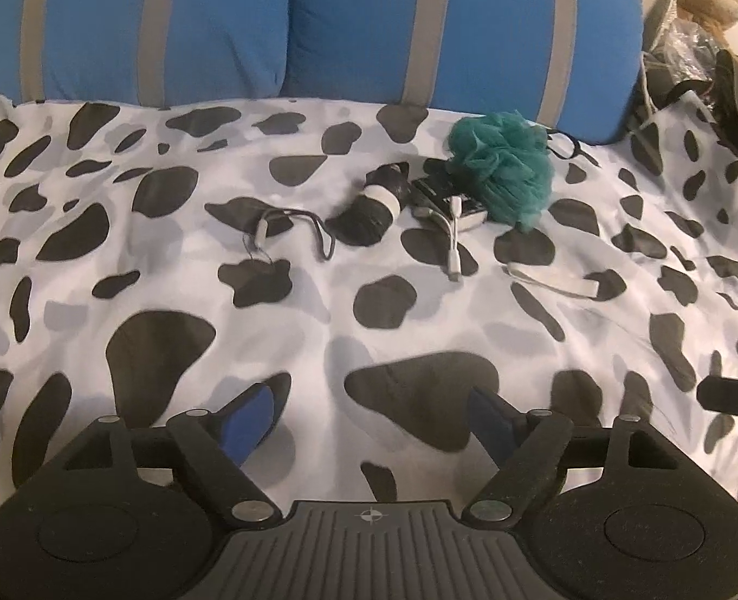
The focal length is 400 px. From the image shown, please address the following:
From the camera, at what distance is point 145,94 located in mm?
468

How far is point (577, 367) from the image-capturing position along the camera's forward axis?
295 mm

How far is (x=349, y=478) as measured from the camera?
0.735 ft

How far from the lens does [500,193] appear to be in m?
0.379

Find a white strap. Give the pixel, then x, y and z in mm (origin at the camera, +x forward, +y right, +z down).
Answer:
(553,279), at (365, 180, -20)

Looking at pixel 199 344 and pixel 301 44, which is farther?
pixel 301 44

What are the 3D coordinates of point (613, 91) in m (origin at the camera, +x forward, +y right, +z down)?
(0.537, 0.425, -0.363)

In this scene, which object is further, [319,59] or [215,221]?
[319,59]

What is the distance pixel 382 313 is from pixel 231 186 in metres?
0.203

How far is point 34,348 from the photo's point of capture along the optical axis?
23.4cm

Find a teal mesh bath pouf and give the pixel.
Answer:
[501, 174]

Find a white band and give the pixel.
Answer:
[382, 196]

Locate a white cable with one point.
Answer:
(454, 241)

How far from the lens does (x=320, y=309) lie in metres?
0.302

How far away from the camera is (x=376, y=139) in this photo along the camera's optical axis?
500 mm

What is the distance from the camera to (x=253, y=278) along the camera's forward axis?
0.315m

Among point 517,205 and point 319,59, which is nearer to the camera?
point 517,205

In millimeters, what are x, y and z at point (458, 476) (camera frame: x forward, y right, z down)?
(234, 57, 112)

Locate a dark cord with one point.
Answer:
(327,237)

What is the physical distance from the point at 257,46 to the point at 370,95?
18.2cm

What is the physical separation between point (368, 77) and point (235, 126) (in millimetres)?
205

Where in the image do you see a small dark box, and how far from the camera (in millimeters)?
(443, 196), 395 millimeters

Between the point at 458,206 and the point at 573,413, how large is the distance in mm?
217
